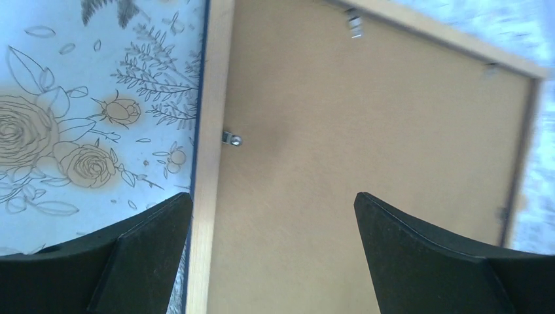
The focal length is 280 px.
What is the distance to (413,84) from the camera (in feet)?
0.918

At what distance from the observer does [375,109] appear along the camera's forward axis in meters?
0.263

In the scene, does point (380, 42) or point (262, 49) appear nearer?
point (262, 49)

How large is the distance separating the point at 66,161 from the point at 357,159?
0.221 m

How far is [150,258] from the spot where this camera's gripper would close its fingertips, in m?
0.068

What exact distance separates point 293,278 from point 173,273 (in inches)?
5.87

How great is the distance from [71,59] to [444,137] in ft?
1.139

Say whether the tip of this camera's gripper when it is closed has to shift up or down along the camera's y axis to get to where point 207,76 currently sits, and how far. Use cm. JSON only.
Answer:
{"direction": "up", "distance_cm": 7.4}

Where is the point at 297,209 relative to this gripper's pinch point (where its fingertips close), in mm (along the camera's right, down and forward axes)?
(18, 23, 91)

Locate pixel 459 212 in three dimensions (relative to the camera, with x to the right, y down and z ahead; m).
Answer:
(0.229, 0.067, 0.353)

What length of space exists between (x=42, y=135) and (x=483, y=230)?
1.599 feet

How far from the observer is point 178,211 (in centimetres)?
12.7

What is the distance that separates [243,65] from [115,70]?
0.083 metres

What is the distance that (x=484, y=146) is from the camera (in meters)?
0.356

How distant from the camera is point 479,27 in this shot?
1.039ft

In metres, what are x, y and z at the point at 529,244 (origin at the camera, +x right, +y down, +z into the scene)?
(0.408, 0.138, 0.453)

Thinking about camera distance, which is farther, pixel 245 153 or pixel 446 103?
pixel 446 103

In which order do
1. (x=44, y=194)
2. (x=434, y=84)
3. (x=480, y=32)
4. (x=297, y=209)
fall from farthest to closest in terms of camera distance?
(x=480, y=32), (x=434, y=84), (x=297, y=209), (x=44, y=194)

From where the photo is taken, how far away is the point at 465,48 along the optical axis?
30.9cm

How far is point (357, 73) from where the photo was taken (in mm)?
249

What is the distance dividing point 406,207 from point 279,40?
0.714 feet

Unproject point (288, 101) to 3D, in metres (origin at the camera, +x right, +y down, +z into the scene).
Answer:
(0.008, -0.047, 0.225)

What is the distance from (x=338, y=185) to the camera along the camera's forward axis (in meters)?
0.255

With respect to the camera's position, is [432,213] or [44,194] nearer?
[44,194]

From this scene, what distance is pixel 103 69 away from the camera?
167 mm

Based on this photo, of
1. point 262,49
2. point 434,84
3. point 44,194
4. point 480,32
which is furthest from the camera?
point 480,32

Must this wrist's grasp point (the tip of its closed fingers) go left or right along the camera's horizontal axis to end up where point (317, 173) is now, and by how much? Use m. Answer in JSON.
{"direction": "right", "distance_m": 0.035}
